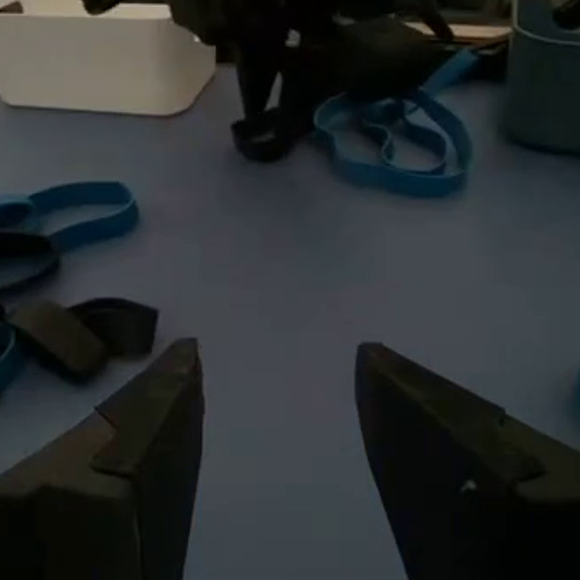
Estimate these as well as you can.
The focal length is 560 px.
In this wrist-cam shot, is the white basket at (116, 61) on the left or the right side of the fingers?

Left!

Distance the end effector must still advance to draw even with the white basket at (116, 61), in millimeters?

Close to 372 mm.

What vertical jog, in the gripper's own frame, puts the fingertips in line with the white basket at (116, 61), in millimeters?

Move 64 mm up.

